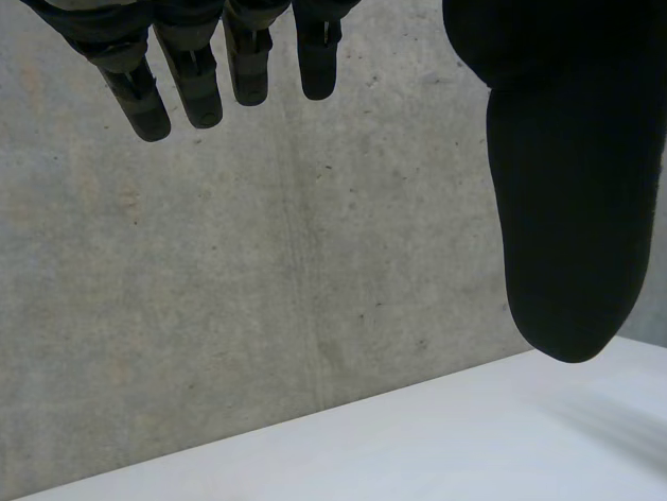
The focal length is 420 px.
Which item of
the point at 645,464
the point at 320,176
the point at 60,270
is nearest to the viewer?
the point at 645,464

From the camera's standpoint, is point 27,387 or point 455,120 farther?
point 455,120

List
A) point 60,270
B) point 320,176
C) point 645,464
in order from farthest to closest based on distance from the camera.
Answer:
1. point 320,176
2. point 60,270
3. point 645,464

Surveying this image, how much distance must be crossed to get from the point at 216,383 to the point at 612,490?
558mm

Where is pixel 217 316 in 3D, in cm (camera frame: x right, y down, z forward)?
(-18.9, 10.9, 68.0)

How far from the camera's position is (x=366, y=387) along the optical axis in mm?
765

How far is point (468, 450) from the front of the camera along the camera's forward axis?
22.54 inches

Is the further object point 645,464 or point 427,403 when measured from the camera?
point 427,403

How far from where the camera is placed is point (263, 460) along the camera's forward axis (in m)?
0.61

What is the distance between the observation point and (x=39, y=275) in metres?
0.60

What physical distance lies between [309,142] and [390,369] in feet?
1.44

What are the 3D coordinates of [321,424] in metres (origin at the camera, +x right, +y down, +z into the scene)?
(-0.019, 0.290, 0.691)

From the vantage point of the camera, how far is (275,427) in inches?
27.61

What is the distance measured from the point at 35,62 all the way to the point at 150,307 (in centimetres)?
38.8

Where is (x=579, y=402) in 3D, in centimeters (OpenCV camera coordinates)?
(39.6, 24.5, 66.1)

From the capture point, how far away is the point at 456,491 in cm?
49.4

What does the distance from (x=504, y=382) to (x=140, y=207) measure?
0.69m

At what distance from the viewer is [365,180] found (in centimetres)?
74.8

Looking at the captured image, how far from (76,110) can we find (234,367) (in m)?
0.46

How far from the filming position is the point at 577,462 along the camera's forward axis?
0.52 m

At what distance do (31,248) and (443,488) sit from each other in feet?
2.14

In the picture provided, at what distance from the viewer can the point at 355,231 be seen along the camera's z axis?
2.450 ft

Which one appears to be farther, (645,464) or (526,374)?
(526,374)
